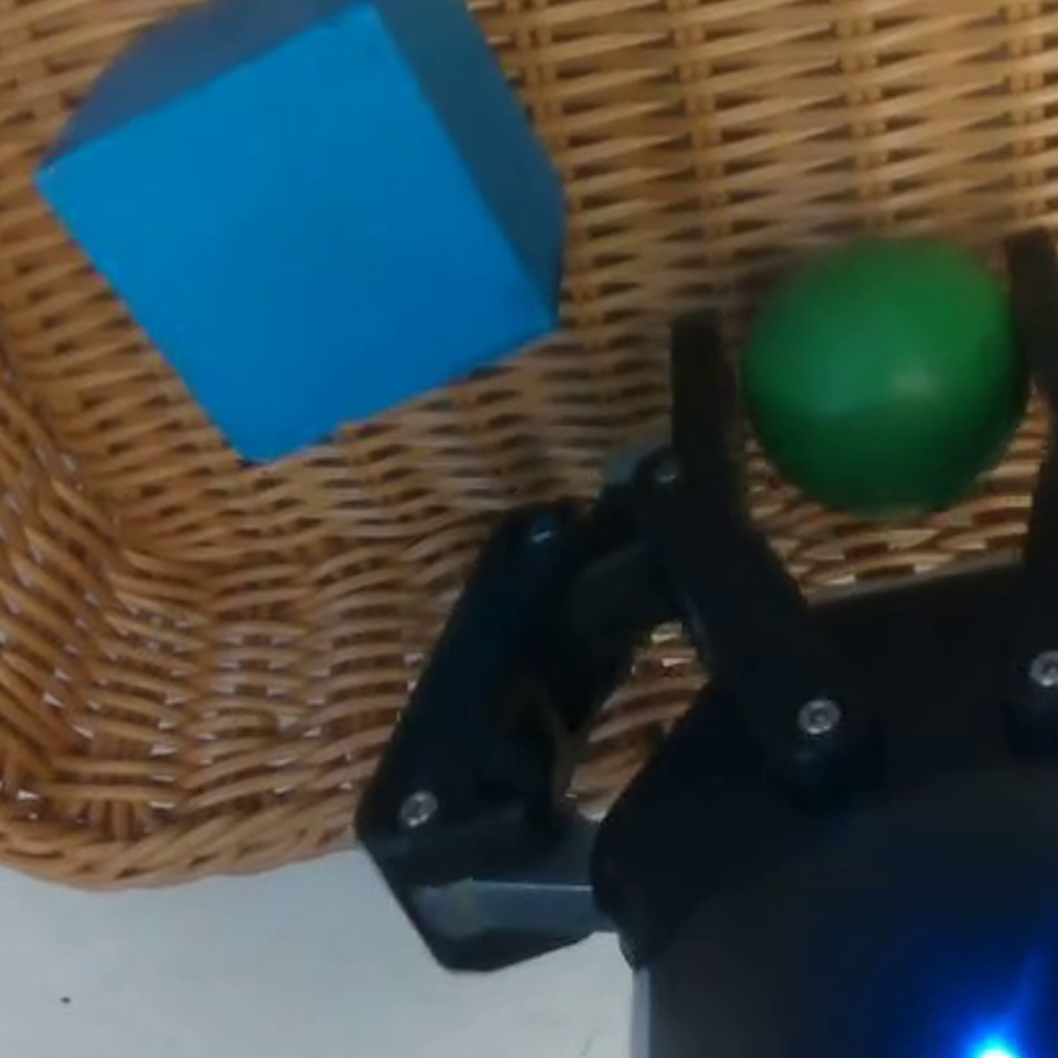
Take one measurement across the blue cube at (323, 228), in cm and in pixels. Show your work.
Real size ≈ 6.3 cm
Opposite edges: (206, 7), (411, 392)
Size in pixels = √((411 - 206)² + (392 - 7)²) = 436 px
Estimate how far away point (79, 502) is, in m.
0.29
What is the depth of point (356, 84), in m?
0.20
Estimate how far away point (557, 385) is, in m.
0.29
